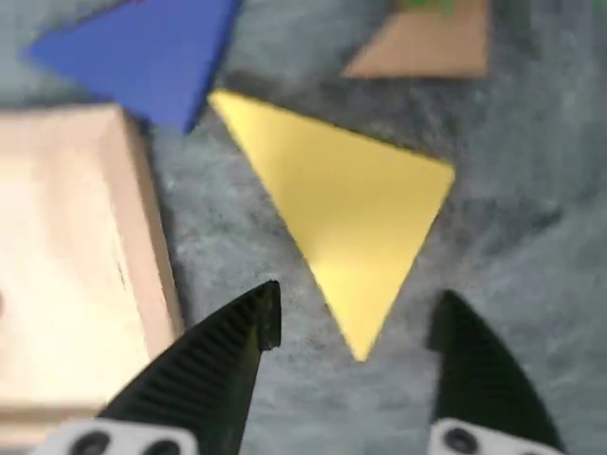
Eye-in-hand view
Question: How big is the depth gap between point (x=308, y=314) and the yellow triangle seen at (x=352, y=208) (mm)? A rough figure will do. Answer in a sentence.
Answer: Along the optical axis, point (x=308, y=314) is offset behind the yellow triangle seen at (x=352, y=208) by 22 millimeters.

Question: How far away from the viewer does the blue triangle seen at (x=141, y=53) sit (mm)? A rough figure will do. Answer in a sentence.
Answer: Looking through the camera, the blue triangle seen at (x=141, y=53) is about 109 millimeters away.

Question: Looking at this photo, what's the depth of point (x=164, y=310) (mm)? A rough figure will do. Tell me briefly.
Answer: Looking through the camera, point (x=164, y=310) is about 135 millimeters away.

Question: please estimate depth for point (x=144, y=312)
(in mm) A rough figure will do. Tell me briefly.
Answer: The depth of point (x=144, y=312) is 136 millimeters.

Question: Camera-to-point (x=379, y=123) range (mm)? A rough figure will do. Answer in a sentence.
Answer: Relative to the camera, point (x=379, y=123) sits at a depth of 122 millimeters.

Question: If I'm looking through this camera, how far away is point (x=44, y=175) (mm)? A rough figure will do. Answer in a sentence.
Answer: From the viewpoint of this photo, point (x=44, y=175) is 130 millimeters away.

